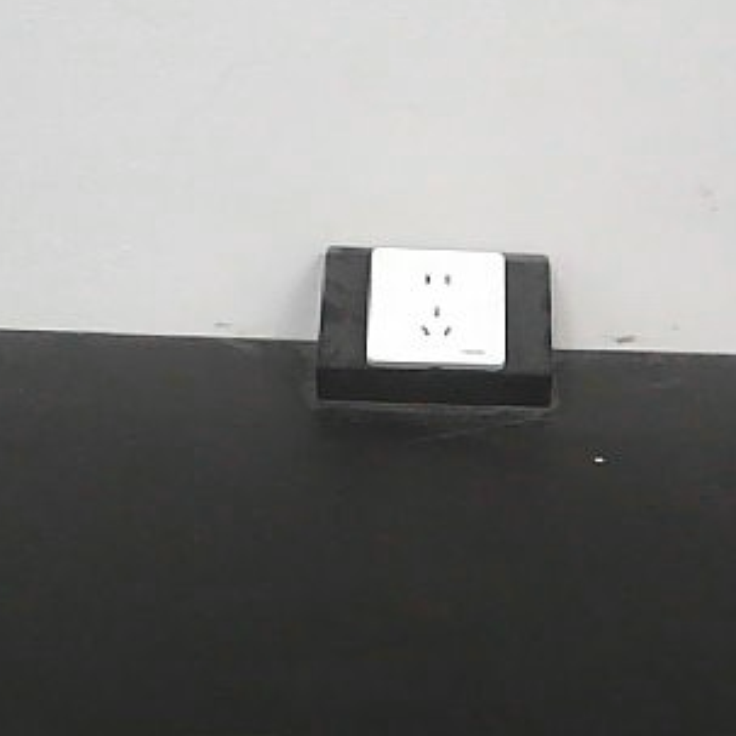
How wide is the white wall socket where the fingers would close on it?
A: 3 in
B: 5 in
A
